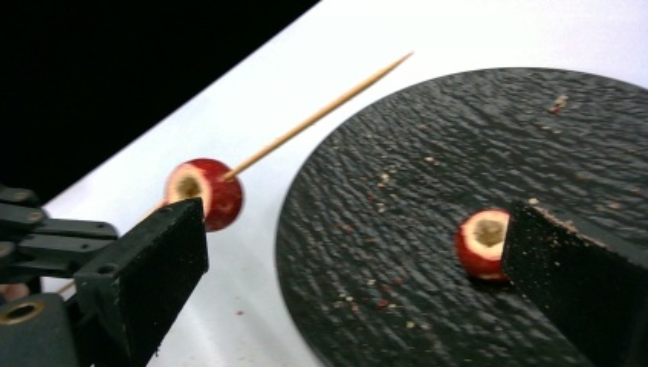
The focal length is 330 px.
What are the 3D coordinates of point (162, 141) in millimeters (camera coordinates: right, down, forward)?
(-201, -52, 414)

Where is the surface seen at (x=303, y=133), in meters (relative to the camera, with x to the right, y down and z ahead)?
(-0.018, -0.045, 0.302)

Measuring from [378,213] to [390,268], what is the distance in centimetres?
3.7

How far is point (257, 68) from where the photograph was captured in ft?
1.474

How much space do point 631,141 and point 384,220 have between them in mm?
122

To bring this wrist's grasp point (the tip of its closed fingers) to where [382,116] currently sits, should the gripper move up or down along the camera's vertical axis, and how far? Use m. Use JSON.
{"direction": "up", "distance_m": 0.054}

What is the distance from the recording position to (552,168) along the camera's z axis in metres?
0.168

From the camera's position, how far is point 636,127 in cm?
15.6

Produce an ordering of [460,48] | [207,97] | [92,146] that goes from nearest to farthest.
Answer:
[460,48]
[207,97]
[92,146]

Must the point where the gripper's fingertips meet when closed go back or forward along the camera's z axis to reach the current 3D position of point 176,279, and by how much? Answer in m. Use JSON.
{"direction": "back", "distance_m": 0.035}

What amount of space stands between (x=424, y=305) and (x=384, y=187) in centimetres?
7.8

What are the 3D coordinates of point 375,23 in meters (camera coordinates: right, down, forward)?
(0.062, -0.190, 0.394)

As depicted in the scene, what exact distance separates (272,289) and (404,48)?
26.2cm

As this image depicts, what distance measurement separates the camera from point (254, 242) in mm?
236

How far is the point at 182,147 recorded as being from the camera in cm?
38.1

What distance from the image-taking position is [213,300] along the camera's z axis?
0.711 feet

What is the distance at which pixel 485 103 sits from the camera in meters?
0.211

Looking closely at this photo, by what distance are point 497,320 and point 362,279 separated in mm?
63

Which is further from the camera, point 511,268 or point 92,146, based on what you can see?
point 92,146

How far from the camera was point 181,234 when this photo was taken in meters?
0.080

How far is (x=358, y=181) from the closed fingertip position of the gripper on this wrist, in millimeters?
105

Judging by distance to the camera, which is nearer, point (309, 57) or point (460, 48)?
point (460, 48)

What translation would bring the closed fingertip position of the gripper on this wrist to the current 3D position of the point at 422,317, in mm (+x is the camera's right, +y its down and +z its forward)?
(35, 53, 35)

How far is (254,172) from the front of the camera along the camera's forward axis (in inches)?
11.54

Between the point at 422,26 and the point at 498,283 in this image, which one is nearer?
the point at 498,283

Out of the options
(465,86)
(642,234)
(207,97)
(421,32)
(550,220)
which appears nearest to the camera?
(550,220)

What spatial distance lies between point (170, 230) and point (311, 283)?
0.362 feet
